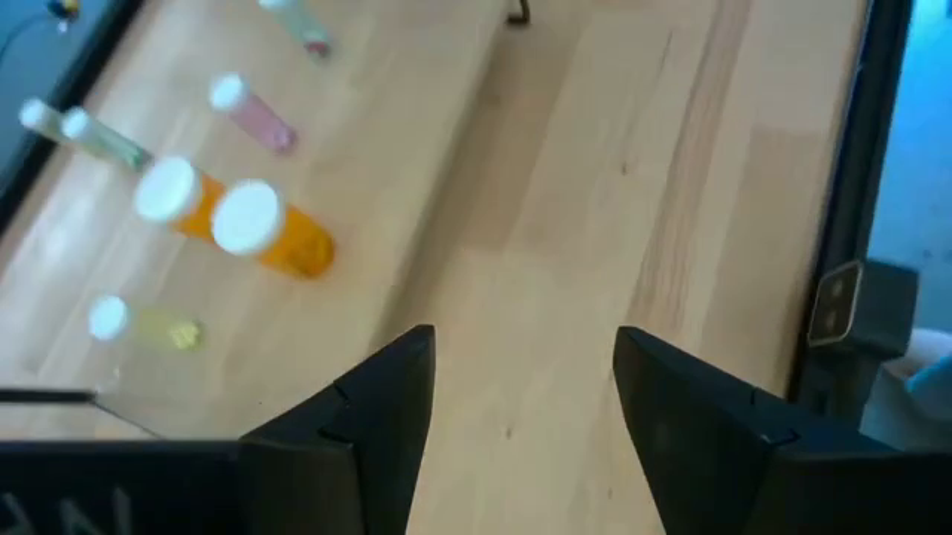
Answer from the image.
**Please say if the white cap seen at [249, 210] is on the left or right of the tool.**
Left

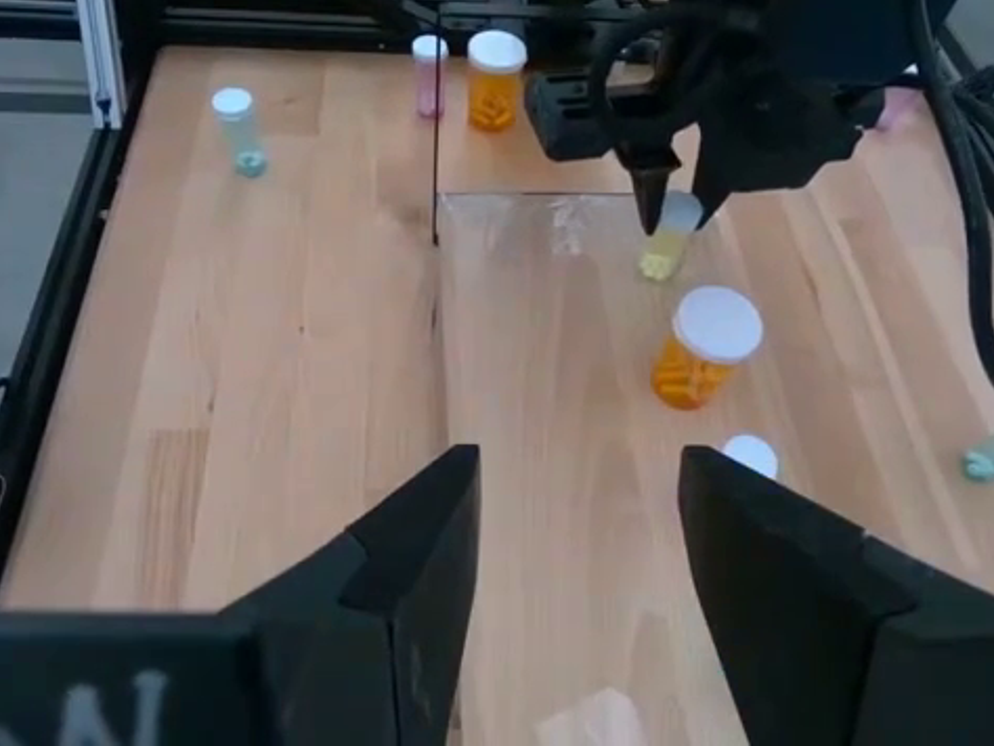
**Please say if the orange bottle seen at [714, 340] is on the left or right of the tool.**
Right

